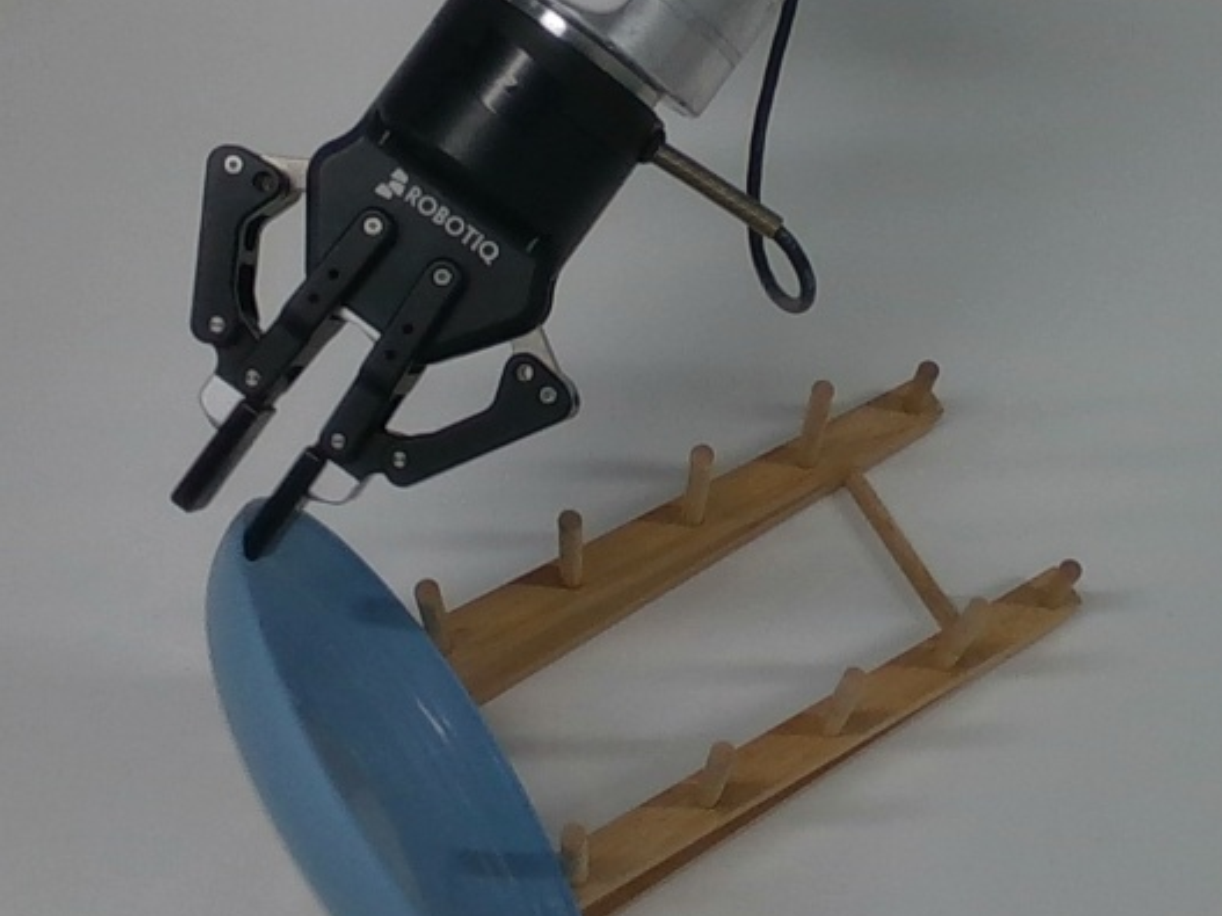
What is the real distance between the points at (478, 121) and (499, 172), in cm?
1.5
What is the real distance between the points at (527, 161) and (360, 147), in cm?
5.7
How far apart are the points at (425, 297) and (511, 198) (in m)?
0.04
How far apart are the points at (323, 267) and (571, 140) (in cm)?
8.2
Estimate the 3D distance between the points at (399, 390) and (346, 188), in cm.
6.1
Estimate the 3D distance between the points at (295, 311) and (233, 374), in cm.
2.9
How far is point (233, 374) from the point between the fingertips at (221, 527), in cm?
4.6
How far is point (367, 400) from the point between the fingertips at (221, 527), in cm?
6.0
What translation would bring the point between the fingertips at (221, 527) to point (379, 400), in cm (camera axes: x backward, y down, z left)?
1.2, -3.9, -4.8
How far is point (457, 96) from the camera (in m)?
0.58
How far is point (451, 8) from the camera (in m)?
0.60
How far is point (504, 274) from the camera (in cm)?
60.4
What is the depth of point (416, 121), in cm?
58.5
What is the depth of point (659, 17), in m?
0.58
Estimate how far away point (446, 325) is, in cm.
60.4
